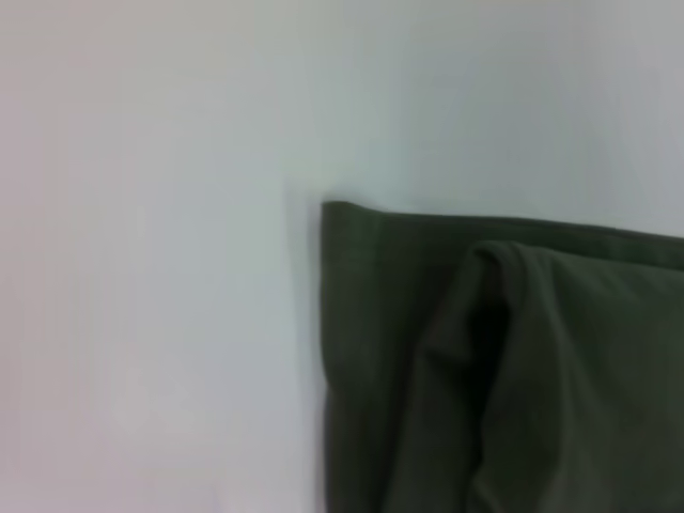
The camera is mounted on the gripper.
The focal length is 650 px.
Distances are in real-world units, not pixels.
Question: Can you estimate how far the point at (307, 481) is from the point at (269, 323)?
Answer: 5.2 centimetres

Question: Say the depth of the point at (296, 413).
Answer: 21.4 centimetres

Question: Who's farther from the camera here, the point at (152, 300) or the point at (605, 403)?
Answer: The point at (605, 403)

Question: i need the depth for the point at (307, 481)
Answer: 21.1 centimetres

